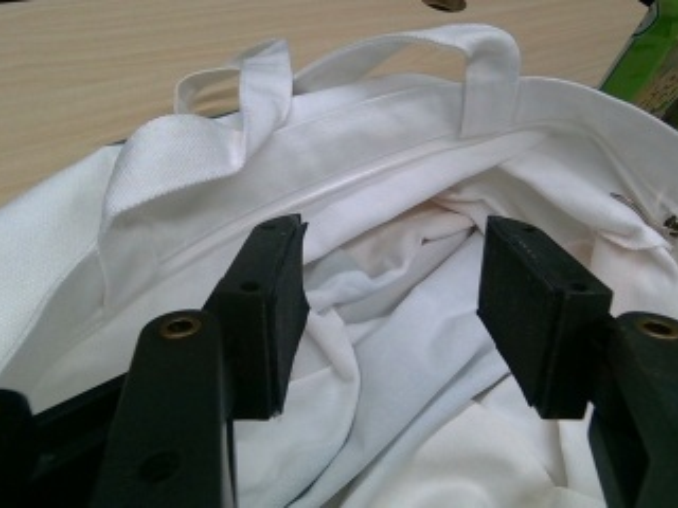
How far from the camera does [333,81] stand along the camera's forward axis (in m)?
0.215

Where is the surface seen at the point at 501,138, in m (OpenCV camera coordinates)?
(0.078, -0.056, 0.217)

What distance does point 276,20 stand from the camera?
38.8cm

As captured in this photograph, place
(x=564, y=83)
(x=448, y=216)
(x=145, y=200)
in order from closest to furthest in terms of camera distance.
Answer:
(x=145, y=200)
(x=564, y=83)
(x=448, y=216)

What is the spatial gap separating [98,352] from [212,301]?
8.4 cm

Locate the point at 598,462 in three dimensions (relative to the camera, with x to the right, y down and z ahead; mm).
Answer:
(43, 34, 73)

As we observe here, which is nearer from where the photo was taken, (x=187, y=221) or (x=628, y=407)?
(x=628, y=407)

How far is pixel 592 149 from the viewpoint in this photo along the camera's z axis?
8.39 inches

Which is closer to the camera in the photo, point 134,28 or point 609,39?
point 134,28

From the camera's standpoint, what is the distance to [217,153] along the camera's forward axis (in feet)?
0.489

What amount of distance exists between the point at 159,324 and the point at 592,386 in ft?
0.248

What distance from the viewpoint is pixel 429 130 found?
207mm

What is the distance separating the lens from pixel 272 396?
0.084 m

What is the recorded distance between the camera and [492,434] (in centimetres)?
19.1

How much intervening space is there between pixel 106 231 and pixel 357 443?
11.6 cm

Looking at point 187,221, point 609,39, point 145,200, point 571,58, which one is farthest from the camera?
point 609,39

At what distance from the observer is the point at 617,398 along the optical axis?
7.1 centimetres

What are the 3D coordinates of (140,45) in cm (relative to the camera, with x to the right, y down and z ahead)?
(-14.6, -15.5, 34.5)

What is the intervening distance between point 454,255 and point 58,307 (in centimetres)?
18.5

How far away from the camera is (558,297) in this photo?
78mm

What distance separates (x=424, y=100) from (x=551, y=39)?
32.3cm

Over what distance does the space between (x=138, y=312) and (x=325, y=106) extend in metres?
0.114

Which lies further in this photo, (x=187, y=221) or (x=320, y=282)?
(x=320, y=282)
